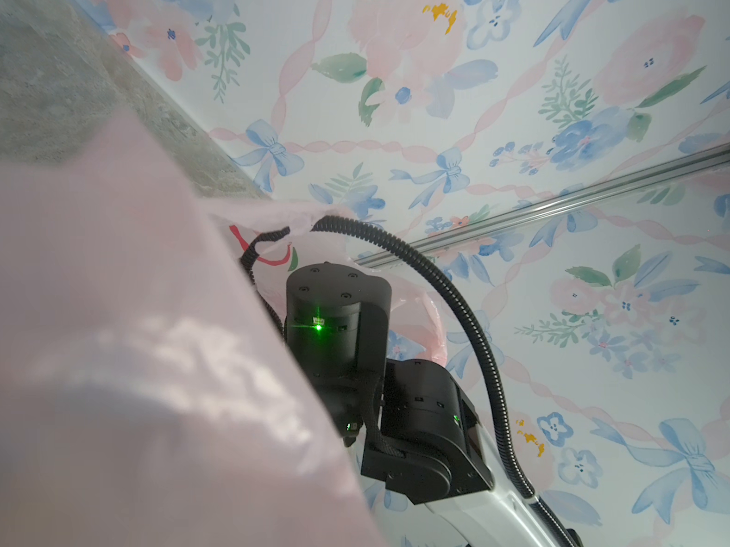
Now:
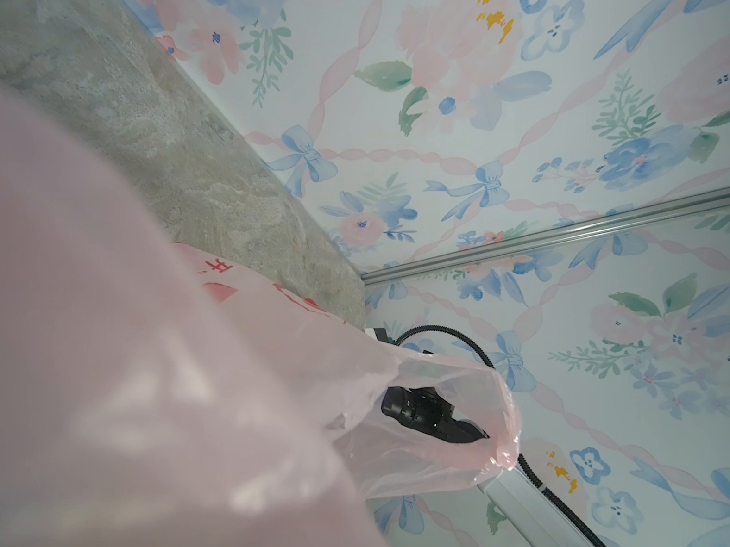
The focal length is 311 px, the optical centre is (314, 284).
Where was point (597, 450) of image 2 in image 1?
[561, 414]
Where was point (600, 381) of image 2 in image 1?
[561, 350]
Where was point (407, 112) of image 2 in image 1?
[366, 103]
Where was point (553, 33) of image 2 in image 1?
[494, 23]
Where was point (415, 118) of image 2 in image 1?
[374, 109]
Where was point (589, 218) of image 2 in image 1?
[545, 199]
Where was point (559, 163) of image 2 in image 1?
[512, 147]
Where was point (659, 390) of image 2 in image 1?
[612, 354]
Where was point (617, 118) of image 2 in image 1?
[560, 102]
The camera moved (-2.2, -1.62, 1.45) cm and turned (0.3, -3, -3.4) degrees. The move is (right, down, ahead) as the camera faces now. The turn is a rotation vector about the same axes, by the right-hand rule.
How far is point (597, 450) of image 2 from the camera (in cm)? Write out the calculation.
In image 1: (561, 414)
Lens distortion: small, but non-square pixels can throw off triangulation
Depth by eye ≈ 64.3 cm
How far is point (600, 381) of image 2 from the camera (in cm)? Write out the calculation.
In image 1: (561, 350)
Lens distortion: small
Corrected for the turn = (561, 350) rotated by (-0.3, 3, 3.4) degrees = (584, 370)
Shift in x = 584 - 600 = -16 px
Pixels from centre = 584 - 314 = 270 px
Depth = (focal length * move right - pixels from centre * move ahead) / shift = (311 * (-2.2) - 270 * 1.45) / (-16) = (-684.2 - 391.5) / (-16) = -1075.7 / (-16) = 67.2 cm
